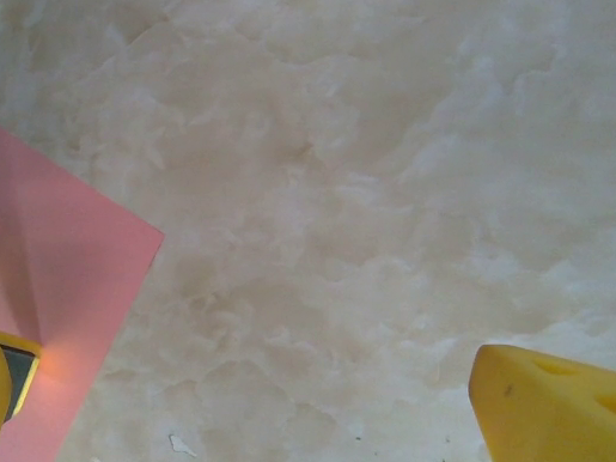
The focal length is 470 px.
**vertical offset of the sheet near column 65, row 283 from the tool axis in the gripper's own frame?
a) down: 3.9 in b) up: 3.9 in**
a

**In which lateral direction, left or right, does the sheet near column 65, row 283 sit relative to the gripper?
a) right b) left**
b

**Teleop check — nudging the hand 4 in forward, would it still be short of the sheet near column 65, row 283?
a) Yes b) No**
a

